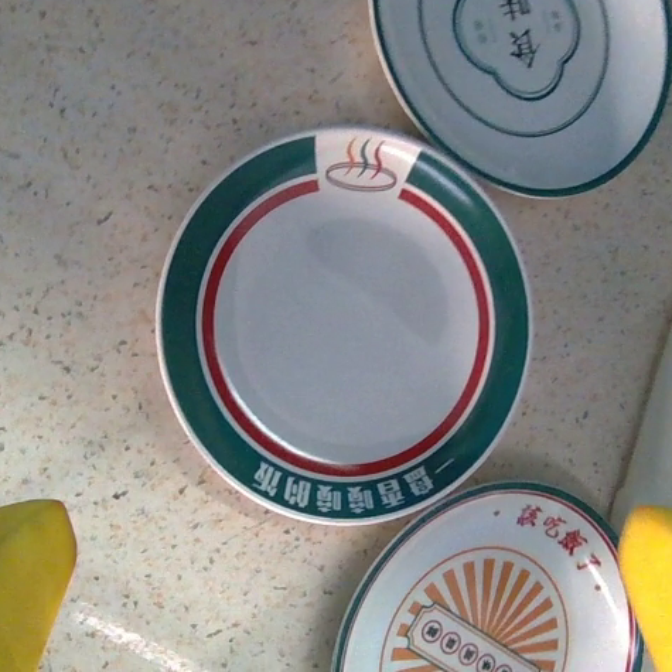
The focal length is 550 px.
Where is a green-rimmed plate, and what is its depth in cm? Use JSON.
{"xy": [344, 326], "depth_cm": 26.6}
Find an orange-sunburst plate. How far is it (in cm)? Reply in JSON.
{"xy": [493, 603], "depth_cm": 29.1}
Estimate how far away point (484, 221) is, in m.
0.272
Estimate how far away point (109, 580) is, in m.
0.234
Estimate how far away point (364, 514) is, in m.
0.251
